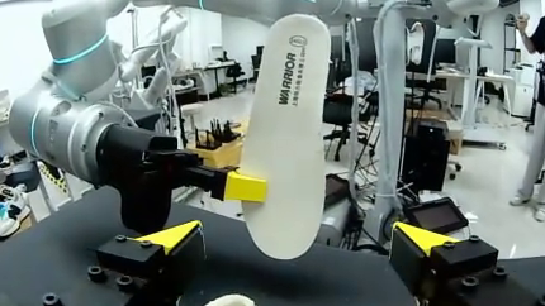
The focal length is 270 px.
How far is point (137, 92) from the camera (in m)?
1.720
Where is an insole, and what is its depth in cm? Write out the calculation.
Pixel: (287, 153)
Endpoints: (246, 135), (321, 138)
Apparent size = √((321 - 246)² + (138 - 135)²) = 75 px
Real size ≈ 7.3 cm
Distance from the camera = focal length · real size / apparent size = 270 · 7.3 / 75 = 26.3 cm
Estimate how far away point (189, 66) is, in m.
5.874
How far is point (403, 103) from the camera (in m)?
0.989
